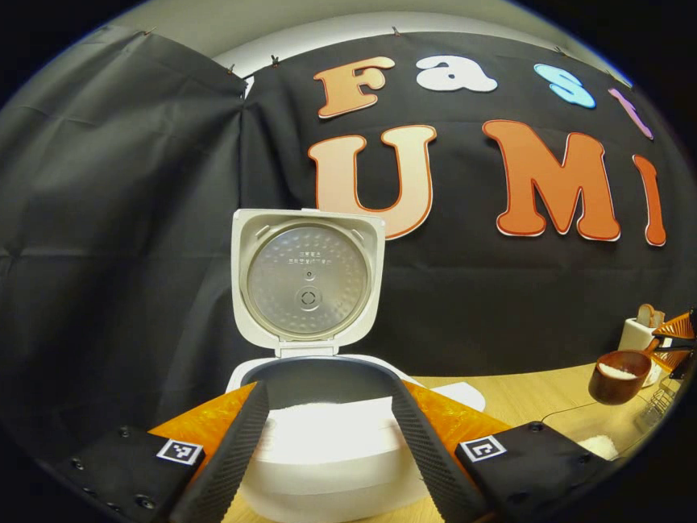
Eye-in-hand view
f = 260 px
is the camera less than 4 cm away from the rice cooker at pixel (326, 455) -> No.
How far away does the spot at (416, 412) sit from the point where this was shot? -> 10.1 cm.
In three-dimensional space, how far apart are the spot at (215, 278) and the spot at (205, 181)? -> 33.9 cm.
